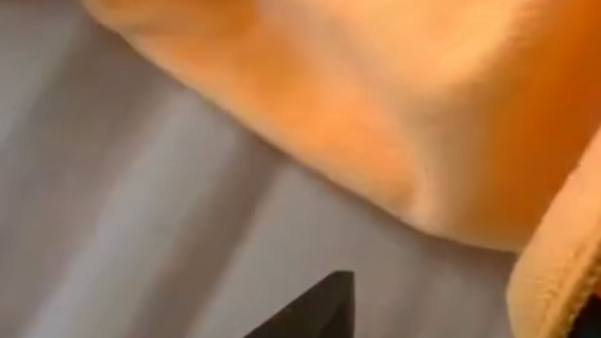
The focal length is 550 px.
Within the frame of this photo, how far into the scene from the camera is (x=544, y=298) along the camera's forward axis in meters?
0.087

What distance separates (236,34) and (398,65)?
67 millimetres

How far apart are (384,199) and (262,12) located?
2.81 inches

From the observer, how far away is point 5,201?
0.194 metres

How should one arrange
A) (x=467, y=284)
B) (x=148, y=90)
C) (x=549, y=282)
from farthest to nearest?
(x=148, y=90)
(x=467, y=284)
(x=549, y=282)

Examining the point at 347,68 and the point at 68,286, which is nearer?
the point at 347,68

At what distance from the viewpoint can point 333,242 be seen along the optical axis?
0.166 metres

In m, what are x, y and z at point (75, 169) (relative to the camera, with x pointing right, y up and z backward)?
(-0.071, -0.001, -0.193)

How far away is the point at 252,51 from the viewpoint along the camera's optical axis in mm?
182

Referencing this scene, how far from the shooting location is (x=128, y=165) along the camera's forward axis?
189 mm

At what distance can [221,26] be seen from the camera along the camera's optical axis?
186 millimetres

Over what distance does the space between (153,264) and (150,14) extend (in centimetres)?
7.9

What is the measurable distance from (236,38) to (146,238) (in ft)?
0.226

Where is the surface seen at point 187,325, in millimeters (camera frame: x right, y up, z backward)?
(-32, -46, -168)

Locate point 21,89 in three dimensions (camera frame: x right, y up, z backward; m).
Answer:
(-0.092, 0.026, -0.207)

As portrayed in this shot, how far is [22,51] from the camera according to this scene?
212mm

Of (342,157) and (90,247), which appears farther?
(90,247)

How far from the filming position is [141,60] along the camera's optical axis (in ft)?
0.660

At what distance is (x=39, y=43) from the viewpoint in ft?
0.694

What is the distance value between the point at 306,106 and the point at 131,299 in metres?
0.078

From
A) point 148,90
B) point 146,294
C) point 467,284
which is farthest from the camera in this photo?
point 148,90

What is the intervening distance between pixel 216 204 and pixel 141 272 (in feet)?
0.099
